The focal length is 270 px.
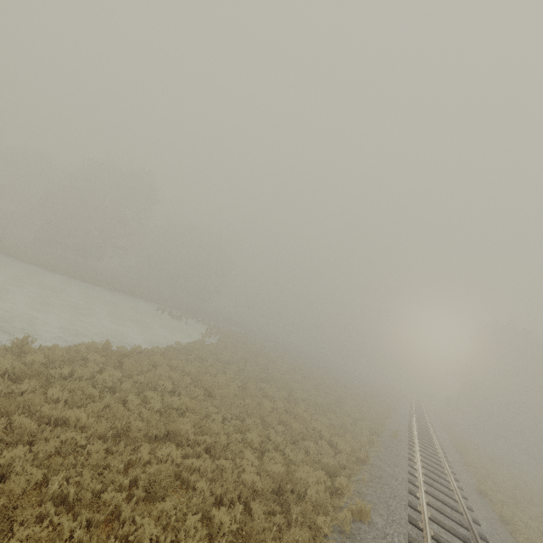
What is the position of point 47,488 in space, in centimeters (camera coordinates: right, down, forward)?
(-413, 399, 500)

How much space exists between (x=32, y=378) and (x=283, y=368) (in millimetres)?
22047

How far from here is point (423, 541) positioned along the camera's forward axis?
757 centimetres

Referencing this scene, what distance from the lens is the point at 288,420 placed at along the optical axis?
42.6ft

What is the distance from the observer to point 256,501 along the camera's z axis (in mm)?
6996

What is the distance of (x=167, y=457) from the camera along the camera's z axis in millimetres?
6875

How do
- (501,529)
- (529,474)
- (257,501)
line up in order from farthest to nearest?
(529,474), (501,529), (257,501)

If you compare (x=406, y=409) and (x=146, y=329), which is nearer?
(x=146, y=329)

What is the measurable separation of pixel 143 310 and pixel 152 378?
22122 millimetres

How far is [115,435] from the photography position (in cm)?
749

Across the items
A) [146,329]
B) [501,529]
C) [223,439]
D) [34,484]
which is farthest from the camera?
[146,329]

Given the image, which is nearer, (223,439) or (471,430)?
(223,439)

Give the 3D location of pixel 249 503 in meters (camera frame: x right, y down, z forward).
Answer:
(-0.55, 5.90, 6.91)

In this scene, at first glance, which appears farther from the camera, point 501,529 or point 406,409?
point 406,409

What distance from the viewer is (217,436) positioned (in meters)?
9.24

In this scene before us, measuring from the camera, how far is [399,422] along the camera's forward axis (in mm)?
24562

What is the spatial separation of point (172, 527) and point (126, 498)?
47.4 inches

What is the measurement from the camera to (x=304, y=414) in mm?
14938
